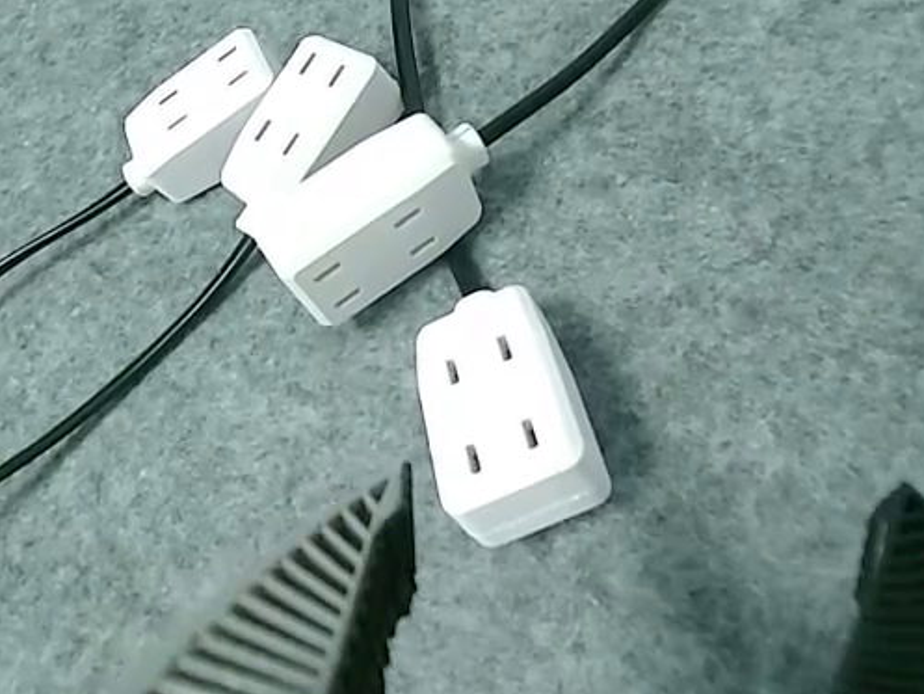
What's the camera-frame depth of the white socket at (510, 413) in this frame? Estimated at 15.4 centimeters.
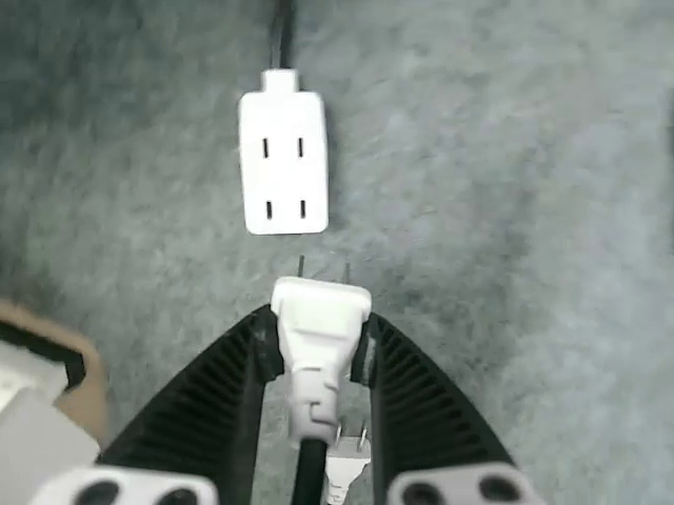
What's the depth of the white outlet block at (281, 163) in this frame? Estimated at 17.4 centimeters.
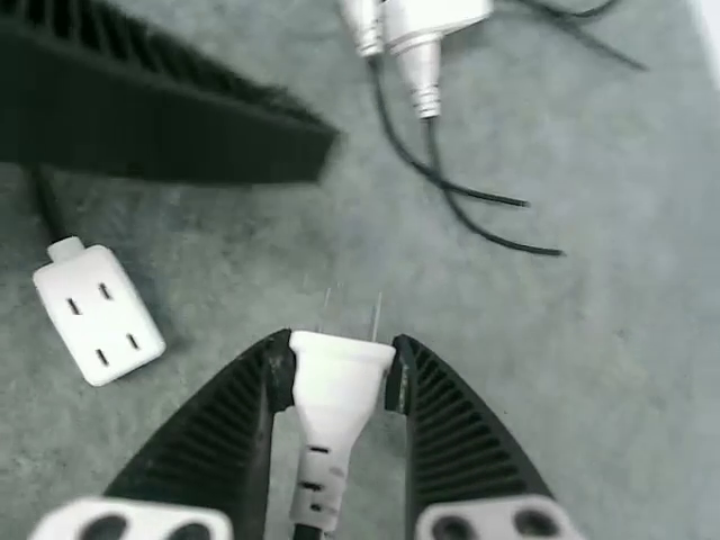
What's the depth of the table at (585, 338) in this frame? Estimated at 31.0 centimeters.
